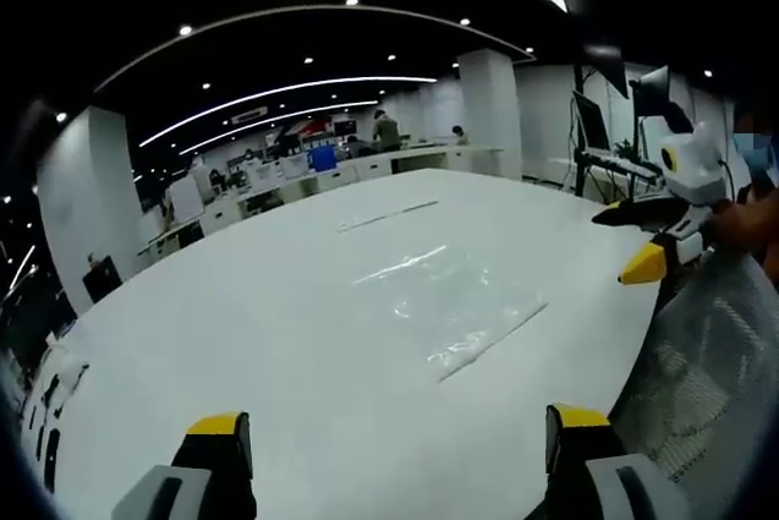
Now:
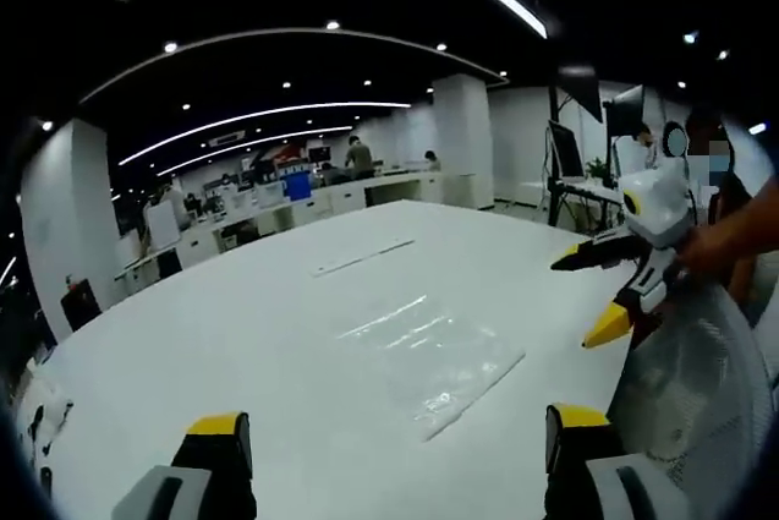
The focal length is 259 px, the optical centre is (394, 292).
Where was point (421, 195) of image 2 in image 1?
[447, 166]
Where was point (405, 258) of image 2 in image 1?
[429, 216]
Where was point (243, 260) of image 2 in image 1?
[267, 223]
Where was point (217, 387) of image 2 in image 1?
[231, 332]
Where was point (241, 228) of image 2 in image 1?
[266, 201]
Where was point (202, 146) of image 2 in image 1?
[224, 123]
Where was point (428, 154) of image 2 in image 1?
[455, 129]
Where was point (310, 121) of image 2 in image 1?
[334, 96]
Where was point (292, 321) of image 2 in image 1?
[313, 270]
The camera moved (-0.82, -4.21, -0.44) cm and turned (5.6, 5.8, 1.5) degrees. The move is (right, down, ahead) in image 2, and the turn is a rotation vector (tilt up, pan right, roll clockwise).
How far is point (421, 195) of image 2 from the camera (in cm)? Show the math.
In image 1: (447, 166)
Lens distortion: too large to triangulate
Estimated depth ≈ 335.1 cm
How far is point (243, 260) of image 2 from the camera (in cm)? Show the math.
In image 1: (267, 223)
Lens distortion: too large to triangulate
Estimated depth ≈ 79.6 cm
